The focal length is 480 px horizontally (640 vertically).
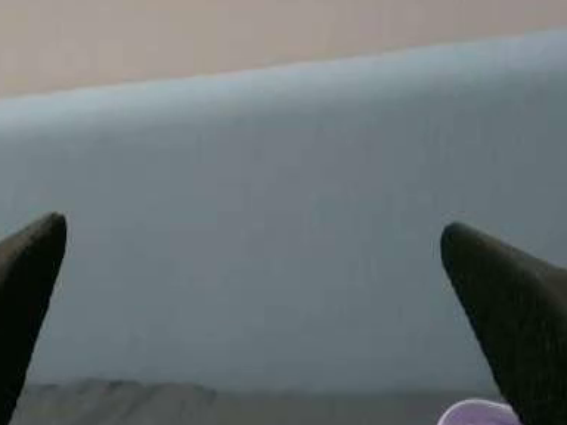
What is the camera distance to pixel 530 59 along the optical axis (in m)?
0.690

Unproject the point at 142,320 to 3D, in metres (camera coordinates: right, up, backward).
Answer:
(-0.245, -0.141, -0.800)

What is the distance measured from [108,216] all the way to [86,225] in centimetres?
4.3

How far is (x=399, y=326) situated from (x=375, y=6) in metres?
0.360

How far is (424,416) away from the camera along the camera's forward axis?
73.3 cm

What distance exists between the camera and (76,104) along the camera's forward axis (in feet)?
2.409

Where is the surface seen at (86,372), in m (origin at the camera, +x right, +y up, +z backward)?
(-0.362, -0.221, -0.830)

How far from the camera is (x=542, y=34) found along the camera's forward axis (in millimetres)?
699

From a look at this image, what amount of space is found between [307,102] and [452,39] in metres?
0.214

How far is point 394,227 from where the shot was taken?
734 millimetres

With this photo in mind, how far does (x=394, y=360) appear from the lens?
0.778 m

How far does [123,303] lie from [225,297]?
0.592ft

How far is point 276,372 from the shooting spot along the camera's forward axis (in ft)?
2.631

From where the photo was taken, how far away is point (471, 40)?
28.52 inches

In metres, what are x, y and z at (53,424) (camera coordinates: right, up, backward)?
(-0.372, -0.258, -0.721)

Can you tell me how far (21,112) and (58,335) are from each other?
0.997 feet

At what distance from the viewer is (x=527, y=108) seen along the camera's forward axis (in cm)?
69.0

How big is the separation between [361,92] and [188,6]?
0.280 m
